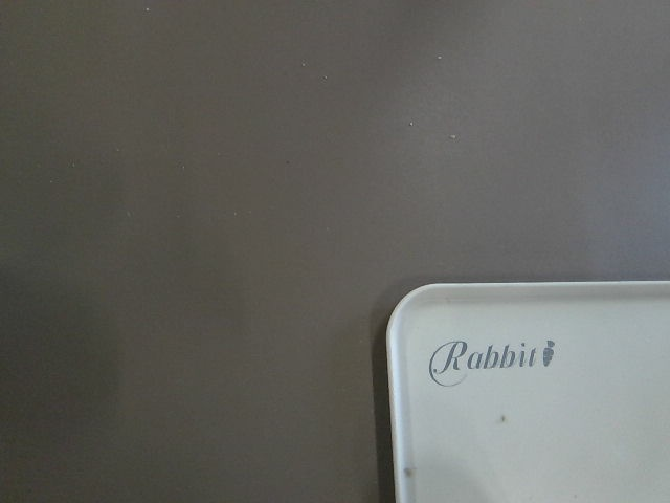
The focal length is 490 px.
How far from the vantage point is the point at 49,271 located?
278 mm

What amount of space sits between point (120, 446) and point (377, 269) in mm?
179

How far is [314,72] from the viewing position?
33.3 cm

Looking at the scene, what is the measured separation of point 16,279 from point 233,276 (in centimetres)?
12.1

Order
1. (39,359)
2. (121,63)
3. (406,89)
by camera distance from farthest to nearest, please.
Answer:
(406,89), (121,63), (39,359)

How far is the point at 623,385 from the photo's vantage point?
1.060 ft

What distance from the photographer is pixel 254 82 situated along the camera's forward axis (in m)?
0.324

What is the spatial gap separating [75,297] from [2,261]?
46 millimetres

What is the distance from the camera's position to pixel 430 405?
29.8cm

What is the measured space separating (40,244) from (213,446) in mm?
153

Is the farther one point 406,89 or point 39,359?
point 406,89

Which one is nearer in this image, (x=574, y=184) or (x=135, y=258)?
(x=135, y=258)

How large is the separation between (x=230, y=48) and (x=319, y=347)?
0.206 meters

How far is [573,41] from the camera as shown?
37.7cm

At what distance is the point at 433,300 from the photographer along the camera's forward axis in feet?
1.018

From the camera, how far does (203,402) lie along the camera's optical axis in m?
0.278

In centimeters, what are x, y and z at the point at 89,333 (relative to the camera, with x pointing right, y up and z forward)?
(-13.9, -4.5, 27.5)

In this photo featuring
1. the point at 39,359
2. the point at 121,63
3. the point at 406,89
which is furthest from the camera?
the point at 406,89

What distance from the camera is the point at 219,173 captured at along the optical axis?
30.7 centimetres

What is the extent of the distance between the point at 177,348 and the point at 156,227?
0.073m

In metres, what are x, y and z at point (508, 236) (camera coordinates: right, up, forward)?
(0.118, 0.012, 0.333)

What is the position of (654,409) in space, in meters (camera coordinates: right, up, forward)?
(0.213, -0.103, 0.323)

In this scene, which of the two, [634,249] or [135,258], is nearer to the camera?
[135,258]
